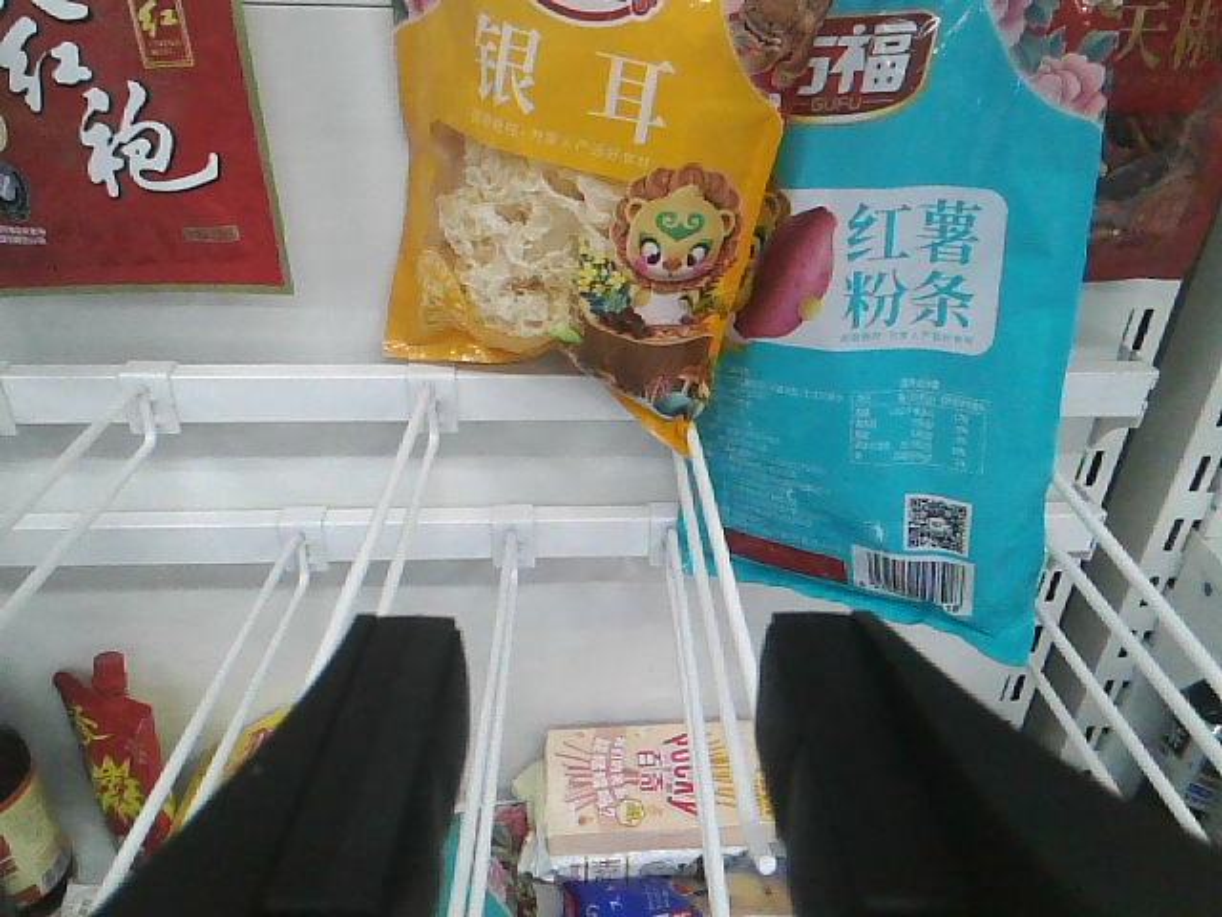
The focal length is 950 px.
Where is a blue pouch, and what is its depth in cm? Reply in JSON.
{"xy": [881, 419], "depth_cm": 42.5}
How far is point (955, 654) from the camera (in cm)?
67.5
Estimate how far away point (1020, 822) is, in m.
0.070
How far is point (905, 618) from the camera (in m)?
0.470
